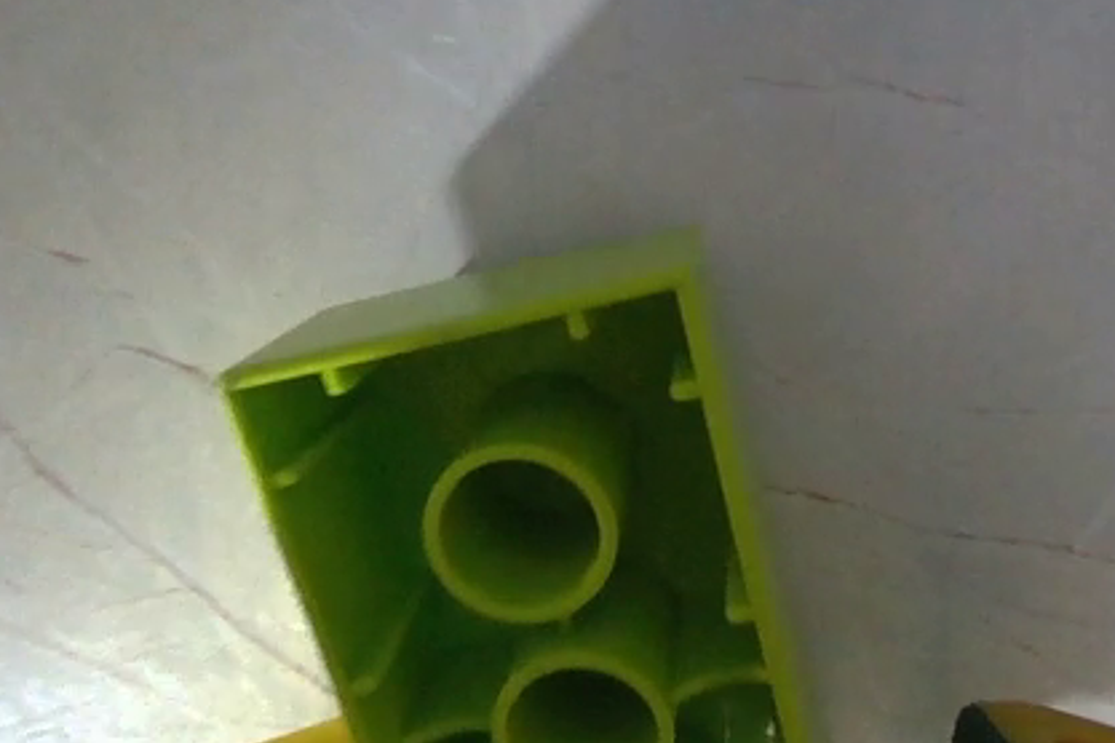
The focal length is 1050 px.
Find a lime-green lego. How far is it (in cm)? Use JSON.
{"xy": [509, 664], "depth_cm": 8.3}
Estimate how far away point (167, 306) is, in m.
0.089
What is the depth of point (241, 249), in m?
0.088
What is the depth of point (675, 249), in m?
0.075
